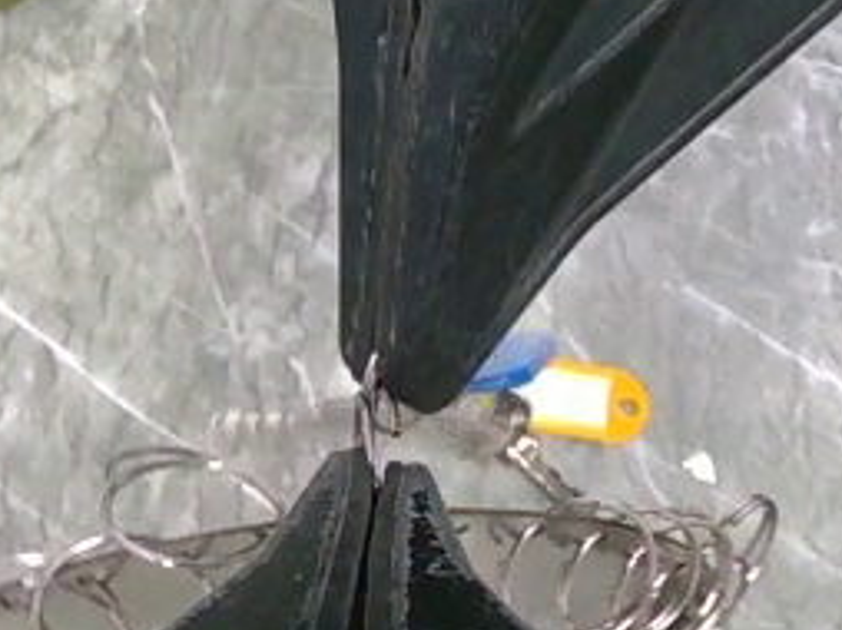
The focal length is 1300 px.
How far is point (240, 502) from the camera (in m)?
0.36
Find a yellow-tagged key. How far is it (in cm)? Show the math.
Position in the image: (578, 396)
Edges: (518, 393), (650, 408)
Size in the image = sqrt((650 - 518)^2 + (408 - 393)^2) = 133 px
Real size ≈ 3.8 cm
Depth = focal length * real size / size in the image = 1300 * 3.8 / 133 = 37.1 cm
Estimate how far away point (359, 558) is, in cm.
11.2
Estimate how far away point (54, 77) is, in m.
0.42
